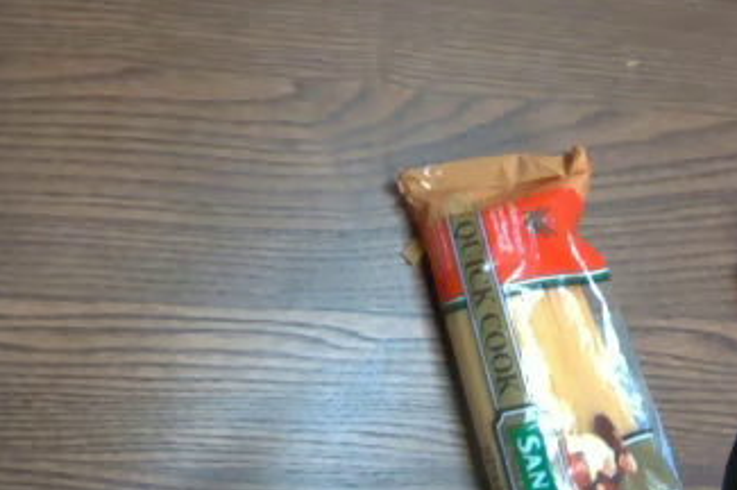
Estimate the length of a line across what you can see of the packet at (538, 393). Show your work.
Physical size ≈ 7.7 cm
Edge pixels: (473, 413), (636, 365)
Apparent size = √((636 - 473)² + (413 - 365)²) = 170 px
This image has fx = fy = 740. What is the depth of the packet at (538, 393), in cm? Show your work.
Depth = focal length · physical size / apparent size = 740 · 7.7 / 170 = 33.5 cm
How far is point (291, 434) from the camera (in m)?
0.337
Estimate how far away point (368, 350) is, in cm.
35.4
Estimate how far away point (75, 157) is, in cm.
36.1
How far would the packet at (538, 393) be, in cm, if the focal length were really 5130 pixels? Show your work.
Depth = focal length · physical size / apparent size = 5130 · 7.7 / 170 = 232.4 cm
